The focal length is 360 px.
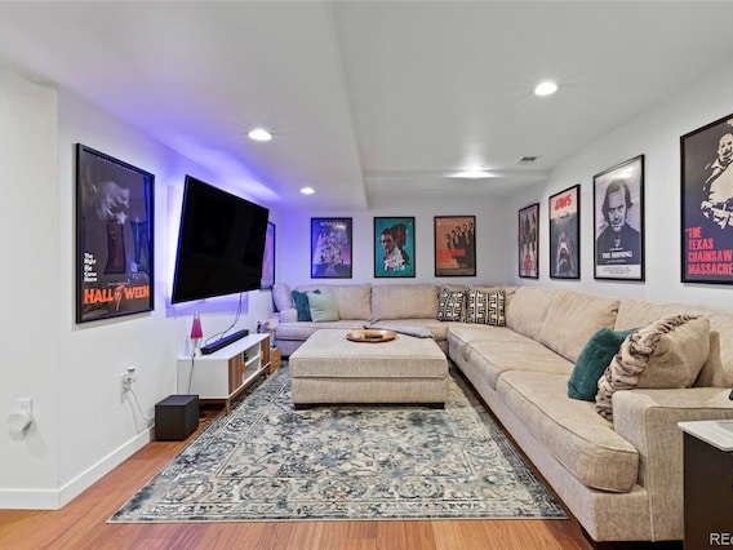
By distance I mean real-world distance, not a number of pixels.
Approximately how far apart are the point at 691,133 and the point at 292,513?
9.92ft

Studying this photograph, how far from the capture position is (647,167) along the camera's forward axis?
2.46m

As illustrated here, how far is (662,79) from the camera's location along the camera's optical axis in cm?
207

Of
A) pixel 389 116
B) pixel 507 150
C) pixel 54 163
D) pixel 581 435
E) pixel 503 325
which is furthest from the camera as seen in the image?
pixel 503 325

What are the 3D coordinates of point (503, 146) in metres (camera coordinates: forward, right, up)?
(3.27, 1.26, 1.17)

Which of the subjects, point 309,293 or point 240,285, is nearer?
point 240,285

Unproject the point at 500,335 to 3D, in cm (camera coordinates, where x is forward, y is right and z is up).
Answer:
(375, 140, -63)

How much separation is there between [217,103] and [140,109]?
48cm

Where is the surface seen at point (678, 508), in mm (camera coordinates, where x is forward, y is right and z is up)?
(1375, 1221, -911)

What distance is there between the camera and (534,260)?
4.42m

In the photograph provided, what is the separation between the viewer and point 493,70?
200cm

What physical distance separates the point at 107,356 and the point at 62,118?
1.32 m

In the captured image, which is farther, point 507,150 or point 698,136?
point 507,150

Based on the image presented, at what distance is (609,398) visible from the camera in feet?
5.47

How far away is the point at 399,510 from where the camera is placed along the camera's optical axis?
176cm

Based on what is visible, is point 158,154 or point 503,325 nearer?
point 158,154

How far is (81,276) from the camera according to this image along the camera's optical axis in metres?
2.01

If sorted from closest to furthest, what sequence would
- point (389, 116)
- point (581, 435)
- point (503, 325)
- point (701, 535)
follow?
point (701, 535) < point (581, 435) < point (389, 116) < point (503, 325)

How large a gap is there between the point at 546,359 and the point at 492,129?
6.08 feet

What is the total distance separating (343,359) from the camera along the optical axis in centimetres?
304

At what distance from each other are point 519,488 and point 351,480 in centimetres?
90

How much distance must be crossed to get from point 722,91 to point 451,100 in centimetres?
146

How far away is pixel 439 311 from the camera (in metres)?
4.99
